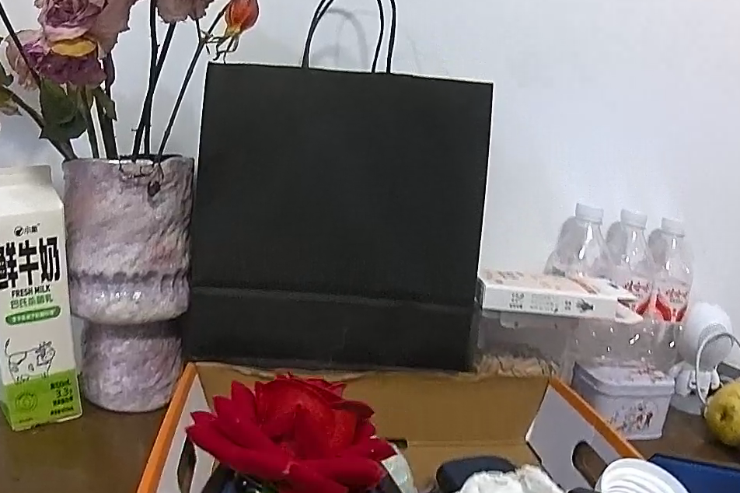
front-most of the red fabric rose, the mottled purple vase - the red fabric rose
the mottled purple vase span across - 11.0 cm
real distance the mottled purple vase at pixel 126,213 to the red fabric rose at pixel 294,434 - 39.3 cm
